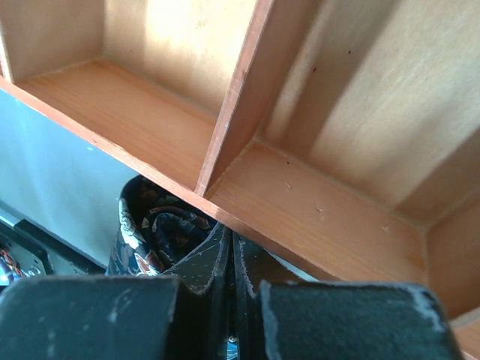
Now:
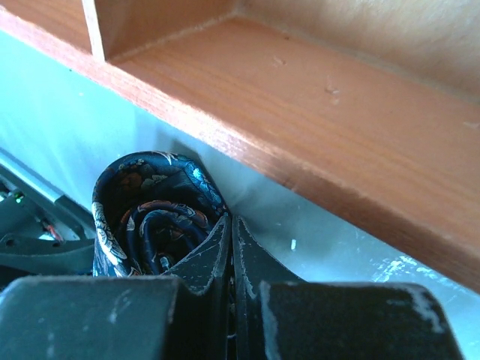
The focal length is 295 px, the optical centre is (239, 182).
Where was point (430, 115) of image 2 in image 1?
[367, 223]
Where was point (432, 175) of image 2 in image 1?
[369, 265]
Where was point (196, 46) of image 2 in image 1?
[242, 176]
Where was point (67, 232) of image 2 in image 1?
[25, 257]
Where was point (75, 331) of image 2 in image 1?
on the gripper
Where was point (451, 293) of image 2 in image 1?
hidden
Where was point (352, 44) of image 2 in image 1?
[326, 171]
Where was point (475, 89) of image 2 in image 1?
[387, 205]
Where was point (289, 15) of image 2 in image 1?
[290, 148]
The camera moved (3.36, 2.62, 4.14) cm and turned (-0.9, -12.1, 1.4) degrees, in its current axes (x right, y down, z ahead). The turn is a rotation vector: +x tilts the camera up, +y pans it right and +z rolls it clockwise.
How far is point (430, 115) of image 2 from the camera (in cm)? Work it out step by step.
Same point in image 1: (367, 223)
Lens distortion: small
With the camera's turn undone = (367, 223) rotated by (0.9, 12.1, -1.4) degrees = (451, 219)
Parallax in y = 219 - 115 = 104 px
Pixels from centre = 219 - 182 = 37 px
Depth = (focal length * move down - pixels from centre * move ahead) / parallax = (295 * 2.62 - 37 * 4.14) / 104 = (772.9 - 153.18) / 104 = 619.72 / 104 = 6.0 cm
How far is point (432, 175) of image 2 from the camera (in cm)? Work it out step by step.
Same point in image 1: (369, 265)
Lens distortion: small
With the camera's turn undone = (369, 265) rotated by (0.9, 12.1, -1.4) degrees = (454, 266)
Parallax in y = 266 - 175 = 91 px
Pixels from centre = 266 - 182 = 84 px
Depth = (focal length * move down - pixels from centre * move ahead) / parallax = (295 * 2.62 - 84 * 4.14) / 91 = (772.9 - 347.76) / 91 = 425.14 / 91 = 4.7 cm
